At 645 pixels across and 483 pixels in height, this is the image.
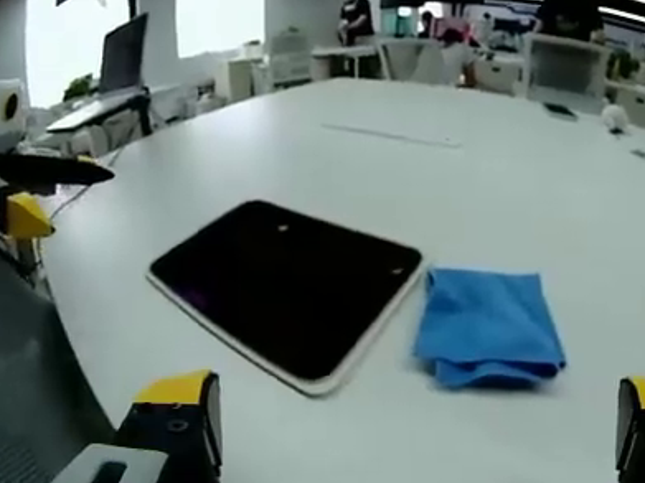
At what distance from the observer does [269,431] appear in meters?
0.183

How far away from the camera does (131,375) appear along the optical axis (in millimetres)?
223

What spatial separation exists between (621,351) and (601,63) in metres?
1.785

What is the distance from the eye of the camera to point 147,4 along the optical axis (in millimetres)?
3647

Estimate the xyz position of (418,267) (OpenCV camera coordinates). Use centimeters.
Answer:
(7.9, 2.2, 28.1)

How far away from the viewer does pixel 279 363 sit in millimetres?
219

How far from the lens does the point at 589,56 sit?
3.860 ft

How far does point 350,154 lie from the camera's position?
0.541 meters

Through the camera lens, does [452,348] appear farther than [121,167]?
No

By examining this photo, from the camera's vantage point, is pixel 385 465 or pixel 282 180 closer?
pixel 385 465

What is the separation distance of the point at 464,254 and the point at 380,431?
18.4 cm

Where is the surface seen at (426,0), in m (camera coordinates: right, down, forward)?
(0.801, -2.143, 2.467)

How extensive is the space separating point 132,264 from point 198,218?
0.103m

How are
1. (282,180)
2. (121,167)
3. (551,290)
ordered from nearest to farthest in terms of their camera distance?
(551,290)
(282,180)
(121,167)

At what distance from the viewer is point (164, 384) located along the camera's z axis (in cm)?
9.9

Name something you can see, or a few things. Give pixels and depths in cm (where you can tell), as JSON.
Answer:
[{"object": "mirror", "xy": [287, 284]}, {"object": "cleaning cloth", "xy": [490, 325], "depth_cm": 20.3}]

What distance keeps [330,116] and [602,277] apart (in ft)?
2.180

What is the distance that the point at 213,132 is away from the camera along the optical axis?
2.502ft
